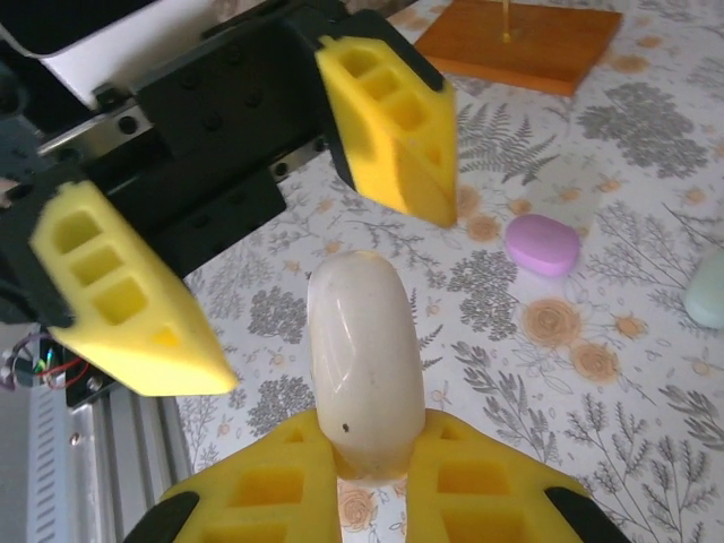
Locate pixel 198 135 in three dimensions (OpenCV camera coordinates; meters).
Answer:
(-0.055, -0.045, 0.145)

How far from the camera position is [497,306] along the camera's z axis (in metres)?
0.36

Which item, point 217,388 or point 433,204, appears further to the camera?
point 433,204

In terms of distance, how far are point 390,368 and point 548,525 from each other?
0.103 ft

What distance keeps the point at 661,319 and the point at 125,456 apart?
45.1 cm

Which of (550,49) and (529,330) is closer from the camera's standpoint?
(529,330)

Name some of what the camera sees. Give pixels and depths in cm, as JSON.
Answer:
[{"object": "lilac earbud", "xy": [542, 242], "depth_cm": 34.8}, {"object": "orange wooden board", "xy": [520, 46], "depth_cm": 49.6}, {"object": "glossy white egg-shaped charging case", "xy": [364, 360], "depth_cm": 7.4}]

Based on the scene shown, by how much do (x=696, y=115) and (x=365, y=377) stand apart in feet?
1.56

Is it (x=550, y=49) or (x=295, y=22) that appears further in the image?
(x=550, y=49)

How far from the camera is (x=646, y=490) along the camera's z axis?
0.27 meters

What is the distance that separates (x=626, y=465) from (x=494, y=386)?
0.09 m

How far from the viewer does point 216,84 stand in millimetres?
139

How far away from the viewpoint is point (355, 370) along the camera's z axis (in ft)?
0.24

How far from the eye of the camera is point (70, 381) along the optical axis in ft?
1.41

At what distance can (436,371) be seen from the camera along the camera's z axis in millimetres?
346

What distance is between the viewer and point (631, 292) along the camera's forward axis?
1.096 feet

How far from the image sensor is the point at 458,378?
338 mm

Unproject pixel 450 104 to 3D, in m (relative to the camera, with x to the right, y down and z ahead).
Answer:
(0.024, -0.047, 0.124)
